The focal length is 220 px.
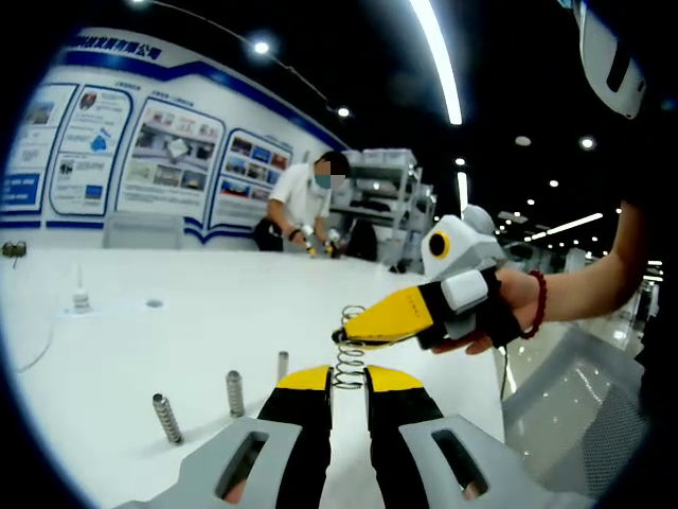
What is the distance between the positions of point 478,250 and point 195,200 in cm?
231.1

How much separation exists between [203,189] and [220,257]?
4.651ft

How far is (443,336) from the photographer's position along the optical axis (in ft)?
0.578

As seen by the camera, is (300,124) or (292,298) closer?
(292,298)

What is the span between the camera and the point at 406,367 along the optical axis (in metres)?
0.340

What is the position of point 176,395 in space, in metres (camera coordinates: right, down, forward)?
(-0.184, 0.148, 0.160)

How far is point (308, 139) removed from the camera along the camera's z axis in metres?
2.841

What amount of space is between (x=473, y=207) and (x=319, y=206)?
1449mm

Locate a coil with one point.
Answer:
(163, 417)

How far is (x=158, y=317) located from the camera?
290mm

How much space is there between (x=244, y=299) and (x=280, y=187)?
3.588 feet

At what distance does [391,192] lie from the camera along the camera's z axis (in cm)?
386.0

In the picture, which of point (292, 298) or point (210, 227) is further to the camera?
point (210, 227)

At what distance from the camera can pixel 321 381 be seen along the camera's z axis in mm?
86

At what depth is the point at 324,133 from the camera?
3.077 m

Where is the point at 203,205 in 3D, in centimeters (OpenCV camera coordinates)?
(-139.5, -54.3, 187.7)

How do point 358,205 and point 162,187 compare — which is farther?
point 358,205

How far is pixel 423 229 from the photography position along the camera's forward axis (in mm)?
3405
